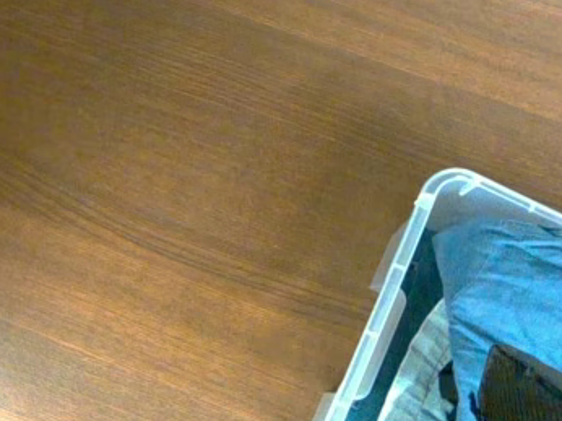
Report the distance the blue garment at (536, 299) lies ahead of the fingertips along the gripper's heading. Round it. 20 cm
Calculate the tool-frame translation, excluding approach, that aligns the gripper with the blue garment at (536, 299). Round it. Right 20 cm and down 14 cm
